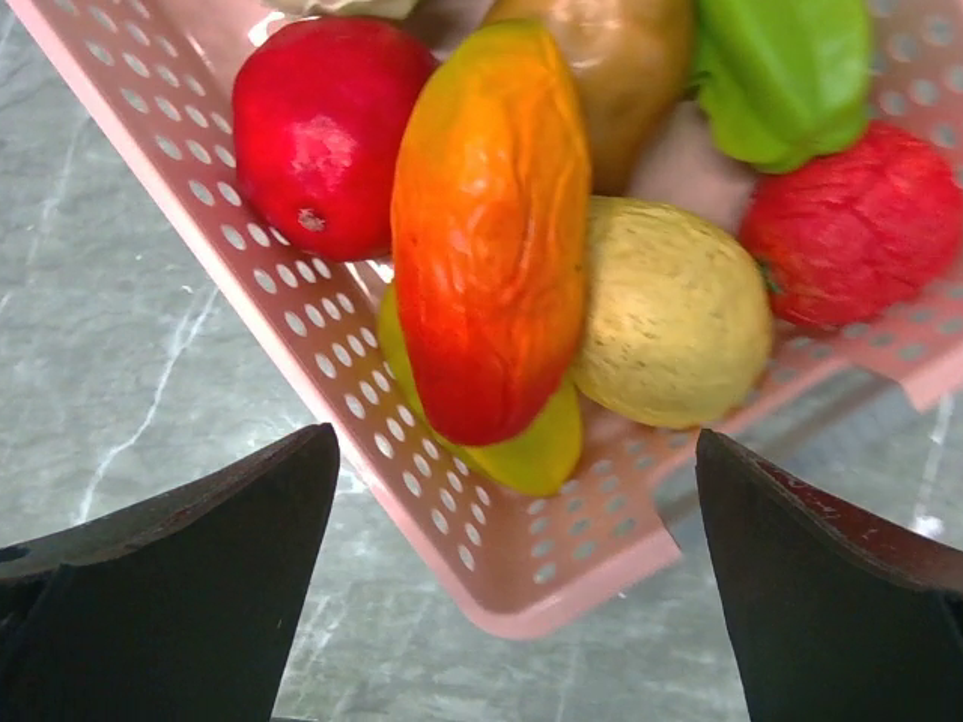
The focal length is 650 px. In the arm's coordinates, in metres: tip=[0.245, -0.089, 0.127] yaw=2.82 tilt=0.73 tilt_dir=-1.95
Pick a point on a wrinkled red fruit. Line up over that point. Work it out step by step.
Wrinkled red fruit: pixel (855, 224)
Going straight down, the gripper lands at: (514, 415)
Offset right in the picture ~ 0.102 m
Offset up in the picture ~ 0.053 m
Picture right, in the arm's axes = (cos(yaw), sin(yaw)) = (cos(2.82), sin(2.82)) = (-0.949, 0.316)
Picture up, in the arm's axes = (-sin(yaw), cos(yaw)) = (-0.316, -0.949)
Move = offset right * picture right + offset up * picture up = 0.102 * (-0.949, 0.316) + 0.053 * (-0.316, -0.949) = (-0.114, -0.018) m
Goal = tip + move = (0.245, -0.089) + (-0.114, -0.018) = (0.131, -0.107) m
Distance to move = sqrt((-0.114)**2 + (-0.018)**2) = 0.115 m
Lined up before the move (within 0.02 m)? 0.115 >= 0.02, so no
